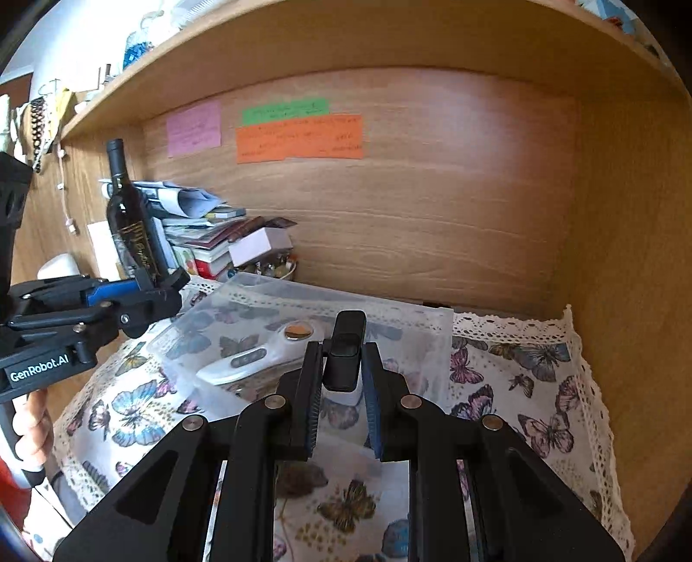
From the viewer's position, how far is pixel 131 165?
1.232ft

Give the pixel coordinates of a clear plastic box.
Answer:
[415,316]

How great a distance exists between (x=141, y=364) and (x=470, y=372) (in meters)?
0.40

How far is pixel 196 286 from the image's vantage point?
372mm

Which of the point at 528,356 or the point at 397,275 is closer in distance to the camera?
the point at 528,356

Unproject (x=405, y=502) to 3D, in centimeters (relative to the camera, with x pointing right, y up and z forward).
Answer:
(5.0, -16.4, 15.0)

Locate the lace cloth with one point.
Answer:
(541,389)

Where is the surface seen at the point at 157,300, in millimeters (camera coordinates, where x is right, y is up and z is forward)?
(-101, -8, 123)

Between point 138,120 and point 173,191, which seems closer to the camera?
point 173,191

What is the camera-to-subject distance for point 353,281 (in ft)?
1.39

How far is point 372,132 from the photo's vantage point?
303mm

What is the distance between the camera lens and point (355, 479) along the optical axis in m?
0.17

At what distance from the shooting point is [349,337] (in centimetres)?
12.6

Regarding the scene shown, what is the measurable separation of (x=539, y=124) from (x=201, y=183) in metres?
0.54

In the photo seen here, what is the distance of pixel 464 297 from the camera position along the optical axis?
0.38 metres

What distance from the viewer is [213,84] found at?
0.25 metres

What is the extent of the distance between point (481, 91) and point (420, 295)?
0.31m

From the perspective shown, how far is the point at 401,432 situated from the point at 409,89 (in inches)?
13.84

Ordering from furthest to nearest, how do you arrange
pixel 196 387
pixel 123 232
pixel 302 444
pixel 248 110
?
pixel 248 110
pixel 123 232
pixel 196 387
pixel 302 444
